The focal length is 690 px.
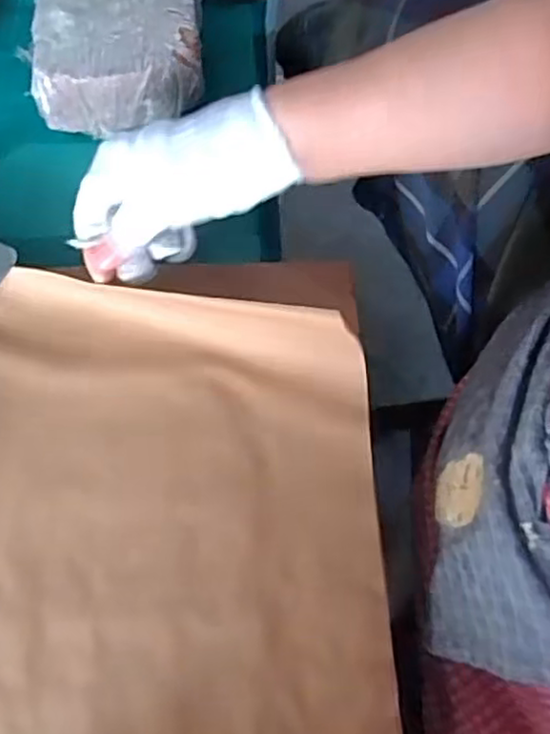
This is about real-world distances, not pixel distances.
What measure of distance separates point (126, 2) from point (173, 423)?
0.997ft

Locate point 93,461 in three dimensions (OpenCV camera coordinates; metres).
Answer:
(-0.103, 0.050, 0.420)

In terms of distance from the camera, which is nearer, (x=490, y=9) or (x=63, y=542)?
(x=490, y=9)

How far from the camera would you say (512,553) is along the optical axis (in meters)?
0.35

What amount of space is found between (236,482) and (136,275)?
13.4cm

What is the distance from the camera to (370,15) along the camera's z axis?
45.3cm

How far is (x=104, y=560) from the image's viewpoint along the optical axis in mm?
406

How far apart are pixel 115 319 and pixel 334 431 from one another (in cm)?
15.2

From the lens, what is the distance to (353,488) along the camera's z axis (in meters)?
0.42

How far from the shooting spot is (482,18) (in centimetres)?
34.9

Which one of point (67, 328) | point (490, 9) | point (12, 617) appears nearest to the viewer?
point (490, 9)

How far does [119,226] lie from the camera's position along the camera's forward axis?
391 millimetres

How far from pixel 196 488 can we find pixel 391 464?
2.297ft

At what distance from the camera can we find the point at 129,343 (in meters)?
0.44

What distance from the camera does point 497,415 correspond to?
1.236 feet

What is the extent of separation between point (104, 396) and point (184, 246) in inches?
3.99

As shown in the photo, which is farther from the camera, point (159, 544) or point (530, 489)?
point (159, 544)

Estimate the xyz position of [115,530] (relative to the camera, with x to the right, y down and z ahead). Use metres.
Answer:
(-0.087, 0.086, 0.411)

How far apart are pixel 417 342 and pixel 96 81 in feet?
2.66

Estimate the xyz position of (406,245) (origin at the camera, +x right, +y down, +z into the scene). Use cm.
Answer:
(10.7, -9.9, 54.3)

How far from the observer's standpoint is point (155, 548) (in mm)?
408

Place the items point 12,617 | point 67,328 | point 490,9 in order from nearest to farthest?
point 490,9 < point 12,617 < point 67,328

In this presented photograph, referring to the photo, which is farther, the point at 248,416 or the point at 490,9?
the point at 248,416
